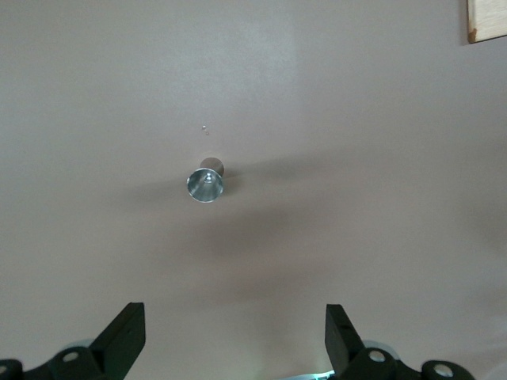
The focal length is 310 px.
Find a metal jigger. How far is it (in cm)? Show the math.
Position in the image: (204, 184)
Edge pixels: (196, 170), (222, 192)
Size in the image = sqrt((222 - 196)^2 + (192 - 170)^2) = 34 px
Physical size ≈ 4.5 cm
Distance = focal length * physical size / size in the image = 310 * 4.5 / 34 = 41.0 cm
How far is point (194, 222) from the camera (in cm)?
54.5
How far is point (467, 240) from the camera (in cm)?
58.3
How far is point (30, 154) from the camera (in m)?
0.500
